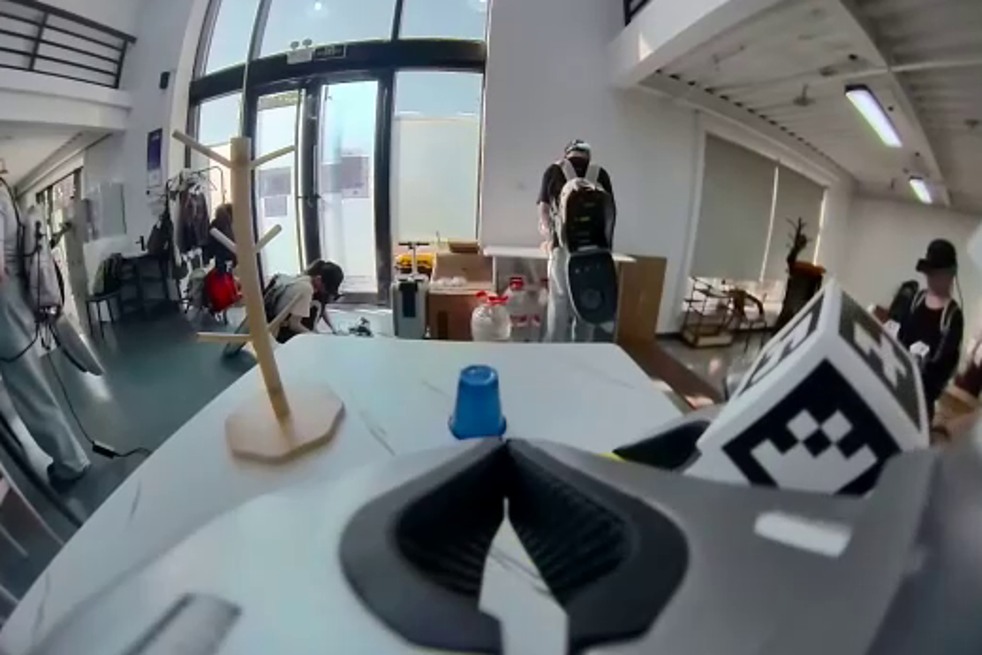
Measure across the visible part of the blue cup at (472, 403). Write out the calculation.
Real size ≈ 5.4 cm
Opposite edges: (454, 403), (501, 403)
Apparent size = 501 - 454 = 47 px
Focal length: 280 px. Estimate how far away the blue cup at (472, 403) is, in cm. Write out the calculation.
Distance from the camera = focal length × real size / apparent size = 280 × 5.4 / 47 = 32.2 cm
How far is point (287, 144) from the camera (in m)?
2.27
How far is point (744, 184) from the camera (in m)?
2.70
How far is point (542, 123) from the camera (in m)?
2.30
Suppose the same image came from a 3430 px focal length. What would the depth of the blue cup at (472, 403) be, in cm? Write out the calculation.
Distance from the camera = focal length × real size / apparent size = 3430 × 5.4 / 47 = 394.1 cm
